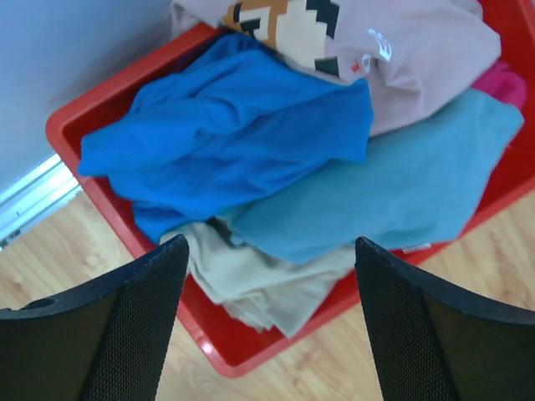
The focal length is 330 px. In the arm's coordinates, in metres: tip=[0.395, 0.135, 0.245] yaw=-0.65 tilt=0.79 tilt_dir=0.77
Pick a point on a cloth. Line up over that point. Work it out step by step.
Cloth: at (415, 192)
Where the gripper would land: (250, 216)
Gap right in the image: about 0.130 m
Gap up in the image: about 0.020 m
Image right, in the arm's axes = (cos(yaw), sin(yaw)) = (cos(-0.65), sin(-0.65)) = (0.796, -0.605)
Image up, in the arm's axes = (-sin(yaw), cos(yaw)) = (0.605, 0.796)
Move = gap right * image right + gap up * image up = 0.130 * (0.796, -0.605) + 0.020 * (0.605, 0.796) = (0.116, -0.063) m
New position = tip + move = (0.395, 0.135) + (0.116, -0.063) = (0.511, 0.072) m
Distance to move = sqrt(0.116^2 + (-0.063)^2) = 0.132 m
Already lined up (within 0.02 m)? 0.132 >= 0.02, so no
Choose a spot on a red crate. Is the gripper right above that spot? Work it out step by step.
Red crate: at (235, 348)
Where the gripper would land: (250, 216)
Gap right in the image: about -0.011 m
Gap up in the image: about -0.143 m
Image right, in the arm's axes = (cos(yaw), sin(yaw)) = (cos(-0.65), sin(-0.65)) = (0.796, -0.605)
Image up, in the arm's axes = (-sin(yaw), cos(yaw)) = (0.605, 0.796)
Move = gap right * image right + gap up * image up = -0.011 * (0.796, -0.605) + (-0.143) * (0.605, 0.796) = (-0.095, -0.107) m
New position = tip + move = (0.395, 0.135) + (-0.095, -0.107) = (0.300, 0.028) m
Distance to move = sqrt((-0.095)^2 + (-0.107)^2) = 0.143 m
Lined up (within 0.02 m)? 0.143 >= 0.02, so no
